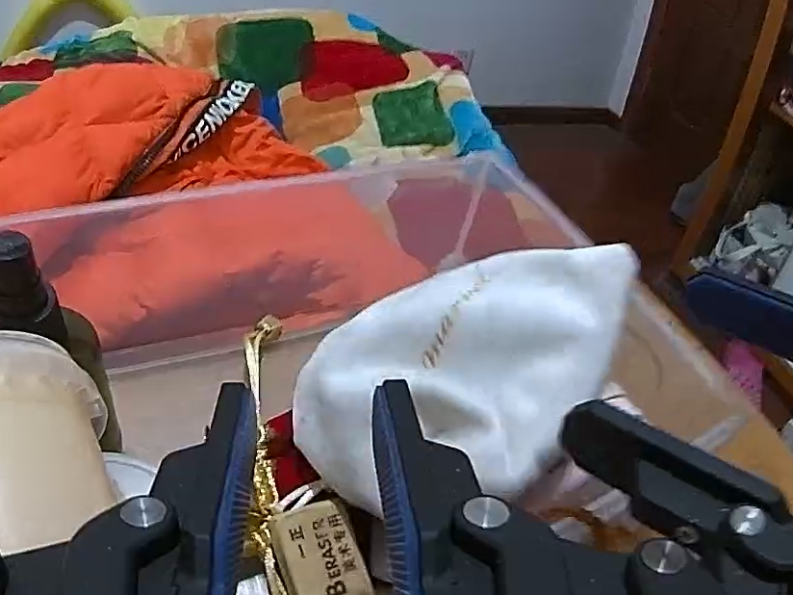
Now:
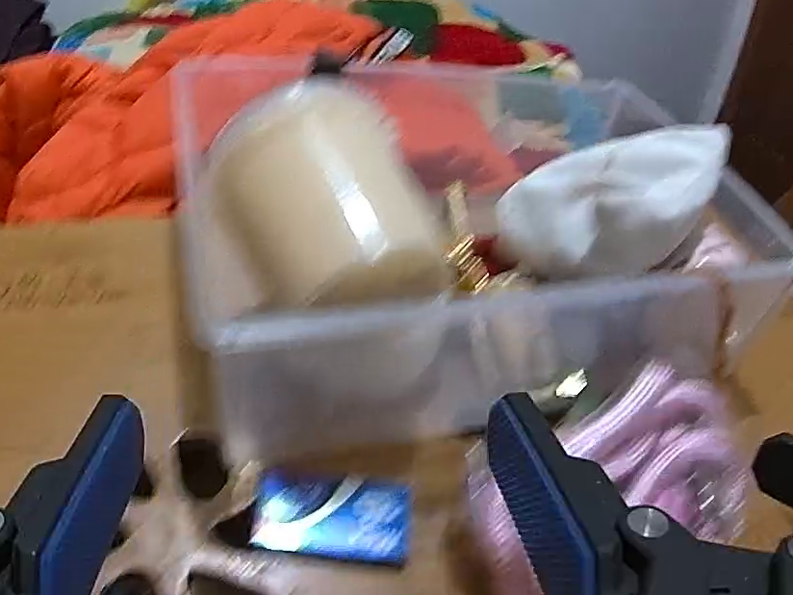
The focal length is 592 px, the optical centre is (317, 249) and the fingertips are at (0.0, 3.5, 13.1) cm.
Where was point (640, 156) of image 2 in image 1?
[498, 315]
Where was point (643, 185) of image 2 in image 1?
[499, 375]
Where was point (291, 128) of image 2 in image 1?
out of view
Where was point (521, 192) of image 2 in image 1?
[314, 388]
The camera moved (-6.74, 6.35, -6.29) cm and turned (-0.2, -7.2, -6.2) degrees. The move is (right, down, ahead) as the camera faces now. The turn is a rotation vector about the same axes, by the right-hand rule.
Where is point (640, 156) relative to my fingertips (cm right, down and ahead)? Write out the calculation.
In image 1: (498, 315)
Lens distortion: too large to triangulate
Depth by eye ≈ 22.6 cm
Right of the camera ≈ 13.9 cm
Down from the camera ≈ -4.0 cm
Offset = (right, down, depth) − fingertips = (13.9, -4.0, 22.6) − (0.0, 3.5, 13.1) = (13.9, -7.5, 9.5) cm
Is that point where the fingertips would close? no
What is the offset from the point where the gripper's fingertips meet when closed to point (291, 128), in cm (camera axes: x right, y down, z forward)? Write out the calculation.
In image 1: out of view, so can't triangulate
Depth by eye ≈ 17.1 cm
Right of the camera = (x − centre x) × depth / focal length = (291 − 317) × 17.1 / 592 = -0.8 cm
Down from the camera = (y − centre y) × depth / focal length = (128 − 249) × 17.1 / 592 = -3.5 cm
Offset = (right, down, depth) − fingertips = (-0.8, -3.5, 17.1) − (0.0, 3.5, 13.1) = (-0.8, -7.0, 4.0) cm
Is that point where the fingertips would close? no
